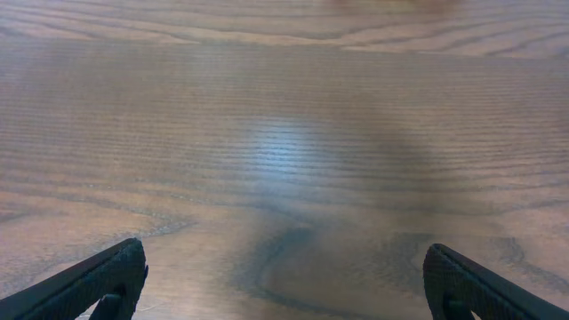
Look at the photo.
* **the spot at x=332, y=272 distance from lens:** 18.1 centimeters
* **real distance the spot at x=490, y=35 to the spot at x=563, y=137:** 12.8 centimeters
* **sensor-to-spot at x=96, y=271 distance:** 7.2 centimeters
